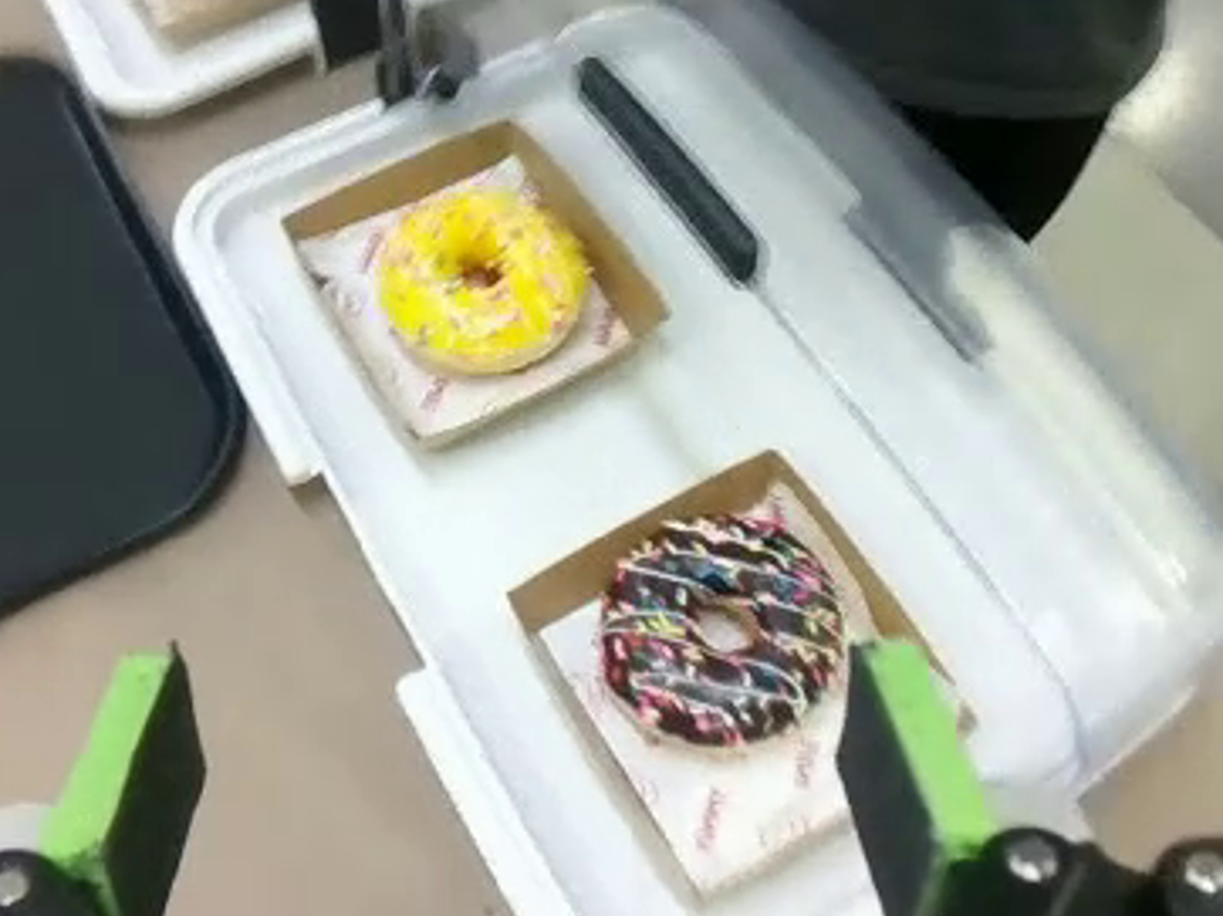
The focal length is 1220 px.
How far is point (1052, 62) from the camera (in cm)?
61.2
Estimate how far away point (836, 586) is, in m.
0.442
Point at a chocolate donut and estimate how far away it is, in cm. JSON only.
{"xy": [734, 569], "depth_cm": 44.2}
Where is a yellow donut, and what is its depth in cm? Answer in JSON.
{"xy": [481, 268], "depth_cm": 55.0}
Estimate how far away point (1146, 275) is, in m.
1.518
